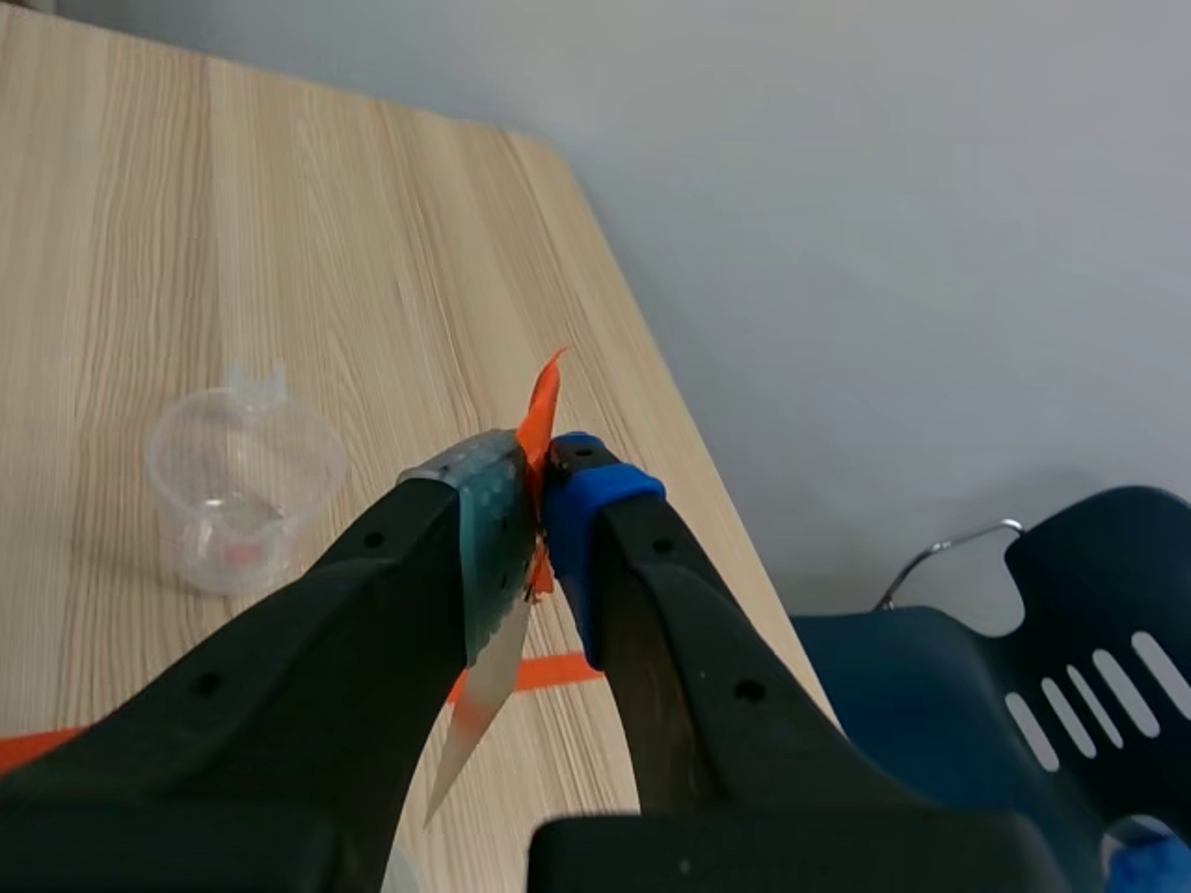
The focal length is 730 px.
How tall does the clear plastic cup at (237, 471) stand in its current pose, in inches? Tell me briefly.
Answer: It's 3.4 inches tall.
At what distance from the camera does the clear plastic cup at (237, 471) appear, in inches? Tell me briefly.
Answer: Somewhere near 17.5 inches.
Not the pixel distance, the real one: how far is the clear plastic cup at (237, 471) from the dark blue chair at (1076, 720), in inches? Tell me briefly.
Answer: About 45.6 inches, straight-line.
